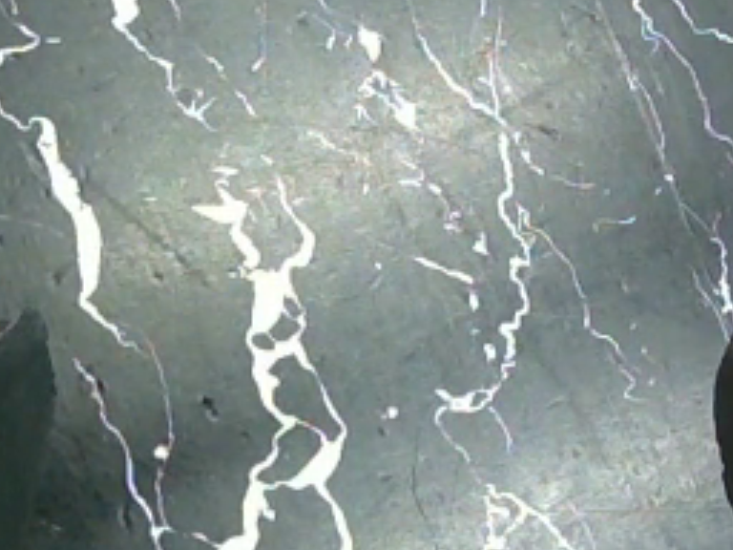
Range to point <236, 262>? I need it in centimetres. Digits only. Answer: 29.9
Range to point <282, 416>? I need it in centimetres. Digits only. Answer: 29.8
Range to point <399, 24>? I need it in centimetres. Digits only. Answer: 31.3
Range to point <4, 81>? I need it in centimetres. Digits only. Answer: 29.1
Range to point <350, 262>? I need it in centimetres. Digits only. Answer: 30.5
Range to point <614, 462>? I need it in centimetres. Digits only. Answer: 31.4
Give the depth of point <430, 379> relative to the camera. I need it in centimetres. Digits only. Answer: 30.6
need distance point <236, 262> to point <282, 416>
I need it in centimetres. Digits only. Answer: 4.2
